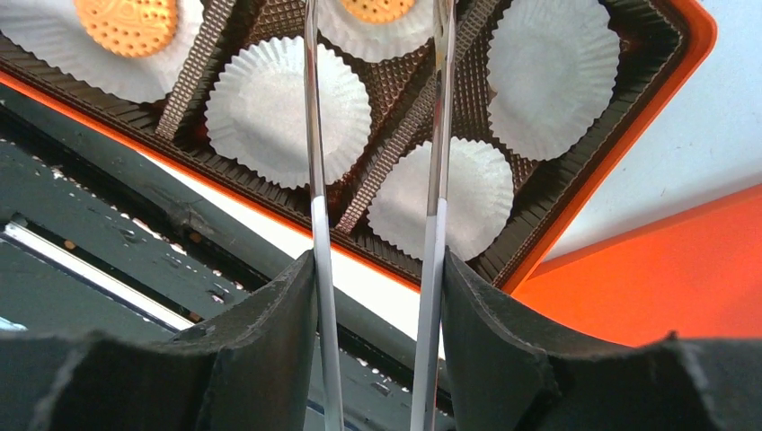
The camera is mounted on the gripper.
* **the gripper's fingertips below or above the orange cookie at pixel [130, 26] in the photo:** Below.
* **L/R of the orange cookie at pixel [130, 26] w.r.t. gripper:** Left.
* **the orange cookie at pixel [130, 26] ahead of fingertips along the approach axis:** 5 inches.
